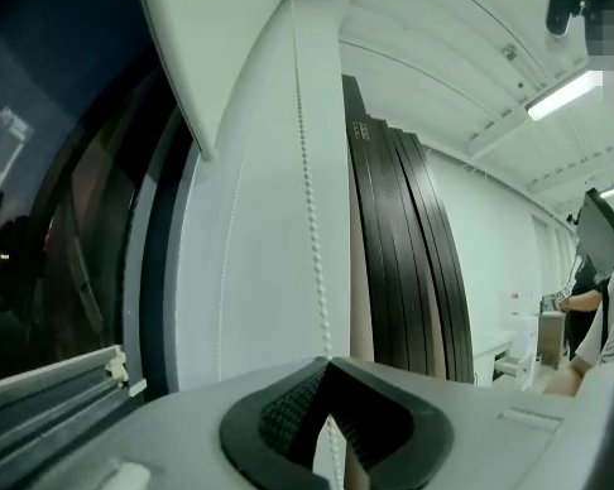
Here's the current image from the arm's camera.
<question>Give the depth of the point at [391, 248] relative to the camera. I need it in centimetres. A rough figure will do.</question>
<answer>36 cm</answer>
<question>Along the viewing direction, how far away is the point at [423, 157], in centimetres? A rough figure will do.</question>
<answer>60 cm</answer>
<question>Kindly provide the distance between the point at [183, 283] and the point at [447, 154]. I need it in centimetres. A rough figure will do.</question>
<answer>271 cm</answer>
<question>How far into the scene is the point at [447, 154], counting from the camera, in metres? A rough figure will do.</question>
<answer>1.86 m</answer>
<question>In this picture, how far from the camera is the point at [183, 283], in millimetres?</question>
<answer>236 mm</answer>
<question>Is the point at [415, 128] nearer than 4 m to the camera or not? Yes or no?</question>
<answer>Yes</answer>
